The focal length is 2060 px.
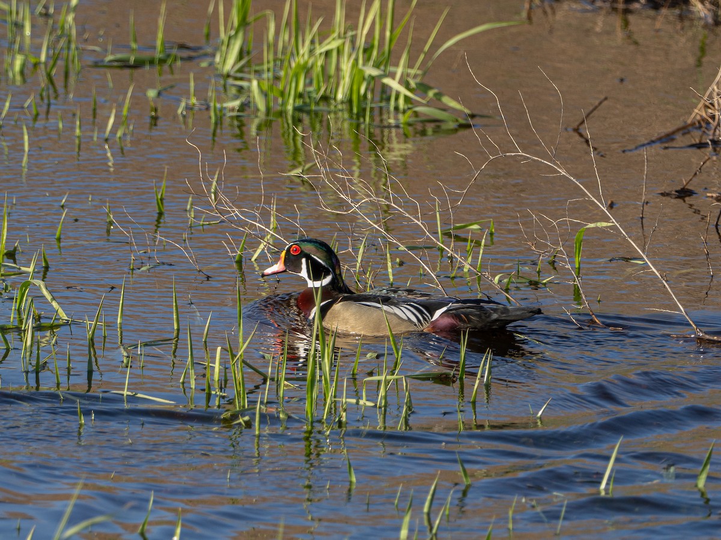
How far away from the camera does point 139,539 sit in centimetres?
839

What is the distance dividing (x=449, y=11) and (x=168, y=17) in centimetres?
525

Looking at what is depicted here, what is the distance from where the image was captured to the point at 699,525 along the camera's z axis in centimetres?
884

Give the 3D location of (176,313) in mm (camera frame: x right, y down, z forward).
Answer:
(-1186, 281, 13250)

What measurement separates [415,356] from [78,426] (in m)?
3.82

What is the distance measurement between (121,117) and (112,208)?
641cm

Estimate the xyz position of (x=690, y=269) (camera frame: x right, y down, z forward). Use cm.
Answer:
(277, -1, 1728)

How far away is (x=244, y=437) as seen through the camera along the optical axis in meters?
10.4

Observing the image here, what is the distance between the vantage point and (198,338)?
1381 cm

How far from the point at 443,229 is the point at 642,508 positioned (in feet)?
33.4

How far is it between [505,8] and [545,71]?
9.04 m

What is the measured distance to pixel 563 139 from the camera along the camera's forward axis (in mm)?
25734

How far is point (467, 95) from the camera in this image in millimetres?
28969

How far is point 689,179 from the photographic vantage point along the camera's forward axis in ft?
72.0

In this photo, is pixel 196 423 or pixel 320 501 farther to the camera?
pixel 196 423

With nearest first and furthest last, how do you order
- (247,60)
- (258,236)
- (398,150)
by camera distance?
(258,236), (398,150), (247,60)

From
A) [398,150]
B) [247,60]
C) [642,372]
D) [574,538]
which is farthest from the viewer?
[247,60]

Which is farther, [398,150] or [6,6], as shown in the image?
[6,6]

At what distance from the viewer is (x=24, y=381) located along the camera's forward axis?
1174 cm

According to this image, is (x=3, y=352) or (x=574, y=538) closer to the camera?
(x=574, y=538)

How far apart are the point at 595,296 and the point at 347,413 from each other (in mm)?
5265

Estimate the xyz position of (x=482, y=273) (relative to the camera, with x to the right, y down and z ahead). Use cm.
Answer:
(92, 2, 1545)

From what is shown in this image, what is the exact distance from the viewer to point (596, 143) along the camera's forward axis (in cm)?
2539
